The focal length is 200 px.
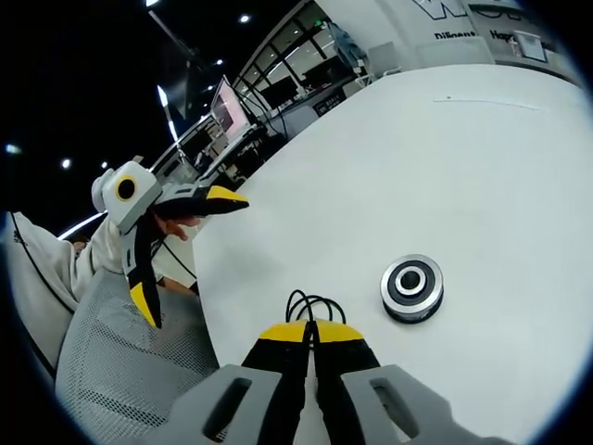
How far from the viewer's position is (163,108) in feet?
8.73

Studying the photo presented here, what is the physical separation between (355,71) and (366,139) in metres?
2.25

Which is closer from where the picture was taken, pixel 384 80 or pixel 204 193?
pixel 204 193

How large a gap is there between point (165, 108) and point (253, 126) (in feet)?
12.78

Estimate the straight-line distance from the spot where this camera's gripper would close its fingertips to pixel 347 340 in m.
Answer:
0.05

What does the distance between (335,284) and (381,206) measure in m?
0.09

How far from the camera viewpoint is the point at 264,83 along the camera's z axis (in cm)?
386.0

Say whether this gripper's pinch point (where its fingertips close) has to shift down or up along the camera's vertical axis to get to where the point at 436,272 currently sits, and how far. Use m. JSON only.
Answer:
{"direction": "up", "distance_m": 0.035}

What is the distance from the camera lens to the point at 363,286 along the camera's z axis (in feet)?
0.47

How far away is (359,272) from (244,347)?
0.13 meters

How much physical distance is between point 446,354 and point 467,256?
70 mm

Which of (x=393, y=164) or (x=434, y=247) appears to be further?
(x=393, y=164)

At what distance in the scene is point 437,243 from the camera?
12.6 cm

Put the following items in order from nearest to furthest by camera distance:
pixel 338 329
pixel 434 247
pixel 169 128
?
pixel 338 329 < pixel 434 247 < pixel 169 128

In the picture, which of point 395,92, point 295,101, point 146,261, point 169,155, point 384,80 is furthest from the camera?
point 169,155

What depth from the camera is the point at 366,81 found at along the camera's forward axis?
1741 millimetres

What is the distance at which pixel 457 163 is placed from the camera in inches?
6.27

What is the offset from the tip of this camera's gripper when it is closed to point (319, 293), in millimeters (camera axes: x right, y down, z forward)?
(8, -5, 36)

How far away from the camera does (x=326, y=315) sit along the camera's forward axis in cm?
14.2

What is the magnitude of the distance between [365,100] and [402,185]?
1.712 feet

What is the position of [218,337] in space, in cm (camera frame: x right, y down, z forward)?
(-10.2, 12.9, 18.7)

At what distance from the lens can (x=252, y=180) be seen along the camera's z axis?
540mm

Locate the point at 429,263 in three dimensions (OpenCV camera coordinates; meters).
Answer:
(0.077, 0.023, 0.104)

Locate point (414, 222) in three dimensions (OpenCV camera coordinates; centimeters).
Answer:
(9.5, -0.5, 15.2)

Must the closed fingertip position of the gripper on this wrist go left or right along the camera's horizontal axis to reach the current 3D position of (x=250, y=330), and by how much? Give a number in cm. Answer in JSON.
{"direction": "left", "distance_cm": 5.9}

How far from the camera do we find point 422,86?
1.255 ft

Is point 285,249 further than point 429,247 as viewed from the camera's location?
Yes
